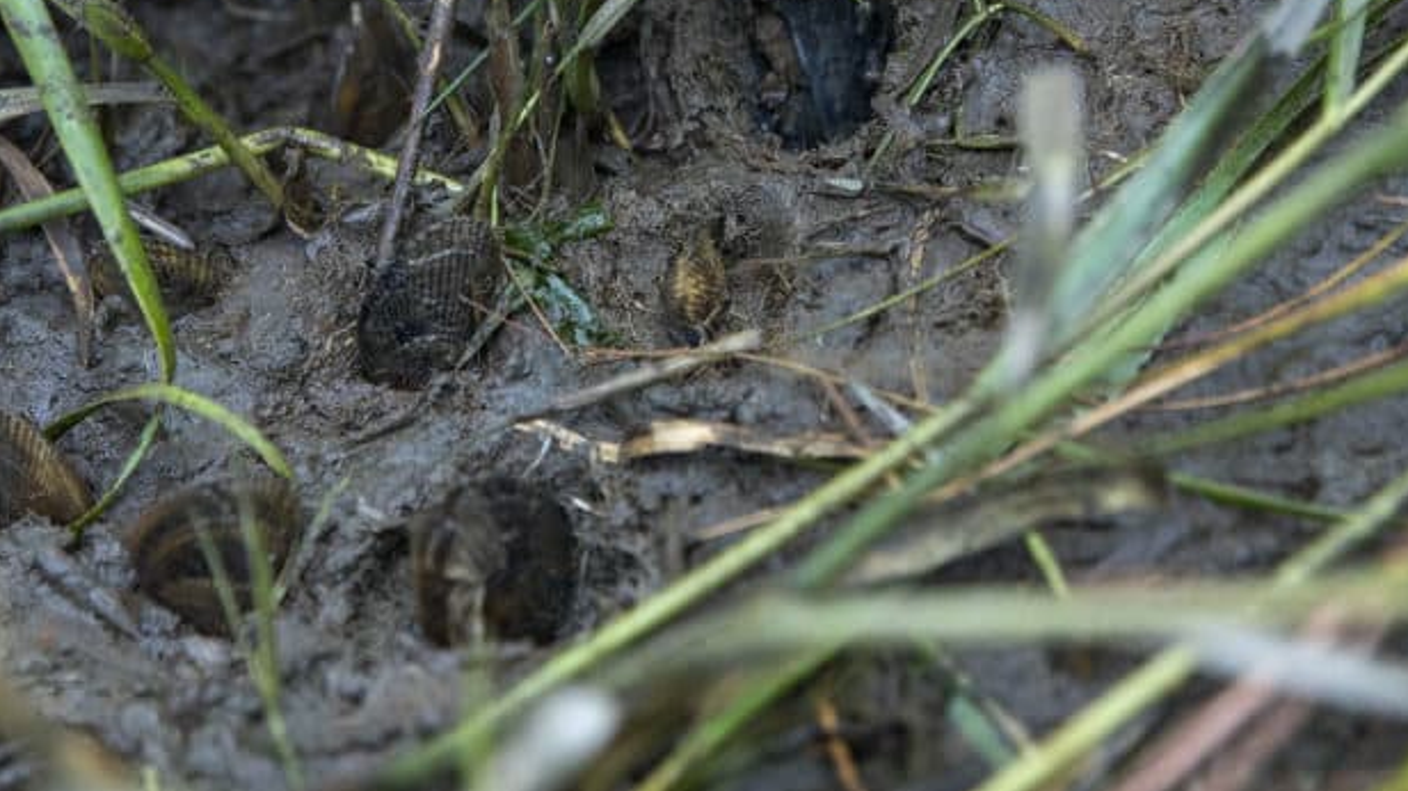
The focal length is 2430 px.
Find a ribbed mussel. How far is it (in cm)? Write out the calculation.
Position in the image: (428, 302)
Endpoints: (373, 380), (481, 222)
Apparent span = √((481 - 373)² + (380 - 222)²) = 191 px
Physical span ≈ 2.3 cm
Distance from the camera = focal length · physical span / apparent span = 2430 · 2.3 / 191 = 29.3 cm
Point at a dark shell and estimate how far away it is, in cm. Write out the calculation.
Position in the image: (494, 565)
Endpoints: (433, 641), (554, 494)
Apparent span = √((554 - 433)² + (641 - 494)²) = 190 px
Physical span ≈ 2.0 cm
Distance from the camera = focal length · physical span / apparent span = 2430 · 2.0 / 190 = 25.6 cm
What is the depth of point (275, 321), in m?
0.305
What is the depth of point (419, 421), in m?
0.284
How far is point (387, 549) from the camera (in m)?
0.269
